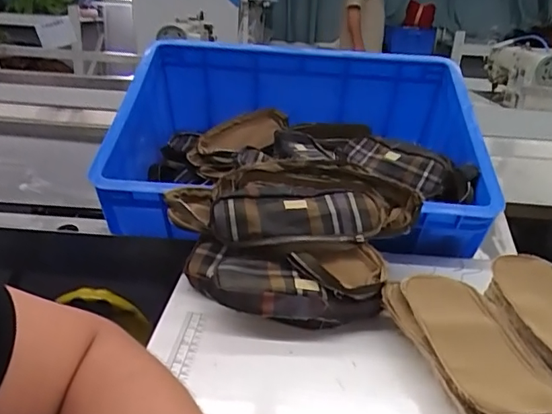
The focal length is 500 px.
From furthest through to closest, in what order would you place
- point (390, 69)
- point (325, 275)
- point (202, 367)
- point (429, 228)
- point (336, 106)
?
point (336, 106) > point (390, 69) > point (429, 228) > point (325, 275) > point (202, 367)

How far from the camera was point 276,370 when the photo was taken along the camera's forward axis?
17.64 inches

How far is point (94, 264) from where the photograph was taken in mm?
683

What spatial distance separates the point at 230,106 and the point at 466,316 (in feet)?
1.949

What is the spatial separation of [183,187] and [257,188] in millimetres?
97

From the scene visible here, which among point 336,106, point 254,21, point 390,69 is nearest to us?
point 390,69

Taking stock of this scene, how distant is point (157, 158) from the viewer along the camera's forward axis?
2.769ft

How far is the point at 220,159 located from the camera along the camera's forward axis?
75.7 centimetres

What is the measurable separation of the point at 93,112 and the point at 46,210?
0.221 m

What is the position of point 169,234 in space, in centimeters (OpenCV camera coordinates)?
(-13.9, 3.6, 65.4)

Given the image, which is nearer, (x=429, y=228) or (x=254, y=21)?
(x=429, y=228)

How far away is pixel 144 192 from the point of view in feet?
2.046

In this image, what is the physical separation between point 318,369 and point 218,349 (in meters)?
0.092

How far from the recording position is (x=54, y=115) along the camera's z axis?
97.6cm

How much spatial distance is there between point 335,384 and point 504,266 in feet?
0.734

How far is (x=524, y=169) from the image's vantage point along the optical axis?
96.3 cm

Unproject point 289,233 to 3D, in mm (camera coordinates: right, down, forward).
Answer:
(14, 28, 523)

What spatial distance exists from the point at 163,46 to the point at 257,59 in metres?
0.170

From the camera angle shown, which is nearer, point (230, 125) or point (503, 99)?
point (230, 125)

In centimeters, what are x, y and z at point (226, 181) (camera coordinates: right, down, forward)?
(-6.0, -3.1, 60.3)

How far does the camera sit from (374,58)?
0.825m

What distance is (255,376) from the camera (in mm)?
447
